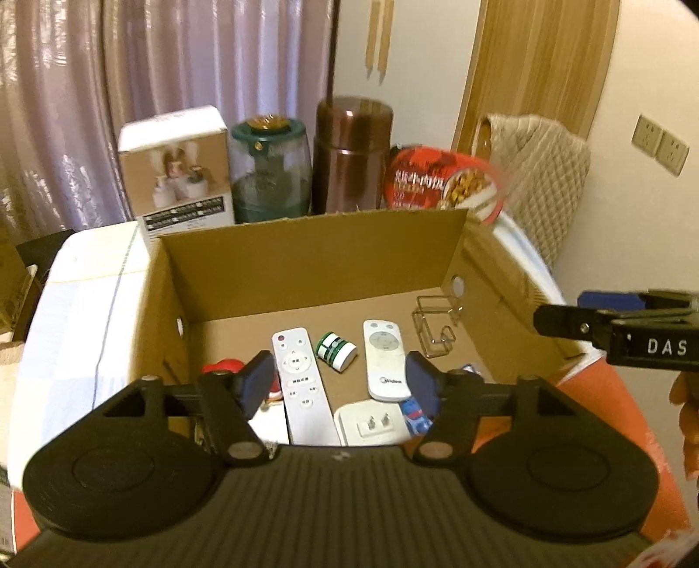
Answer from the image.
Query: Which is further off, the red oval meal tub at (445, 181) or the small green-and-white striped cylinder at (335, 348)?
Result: The red oval meal tub
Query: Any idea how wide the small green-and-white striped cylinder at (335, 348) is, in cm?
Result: Approx. 3.9 centimeters
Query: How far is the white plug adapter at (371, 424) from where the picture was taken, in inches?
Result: Approx. 10.5 inches
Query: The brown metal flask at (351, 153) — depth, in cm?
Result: Approx. 41.7 centimeters
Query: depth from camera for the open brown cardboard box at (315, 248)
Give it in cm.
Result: Approx. 32.5 centimeters
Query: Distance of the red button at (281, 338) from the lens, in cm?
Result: Approx. 33.9 centimeters
